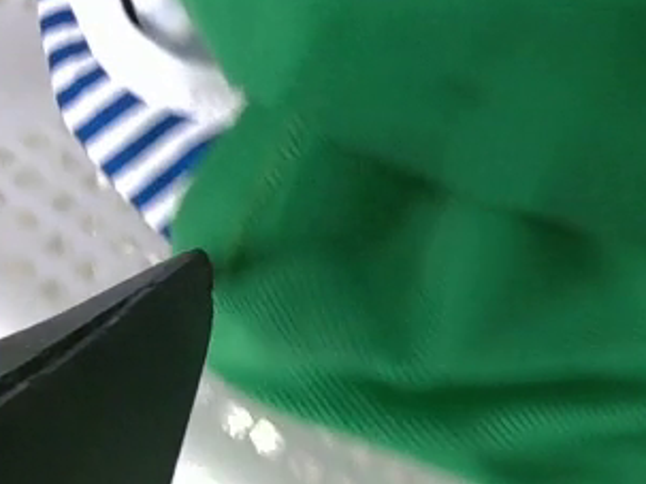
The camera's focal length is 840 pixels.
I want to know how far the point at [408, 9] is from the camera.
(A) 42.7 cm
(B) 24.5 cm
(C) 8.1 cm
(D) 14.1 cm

D

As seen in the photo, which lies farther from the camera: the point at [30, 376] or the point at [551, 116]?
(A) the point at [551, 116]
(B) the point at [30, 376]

A

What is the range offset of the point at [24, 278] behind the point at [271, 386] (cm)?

3.1 cm

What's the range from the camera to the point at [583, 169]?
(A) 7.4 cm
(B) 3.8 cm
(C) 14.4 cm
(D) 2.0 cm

C

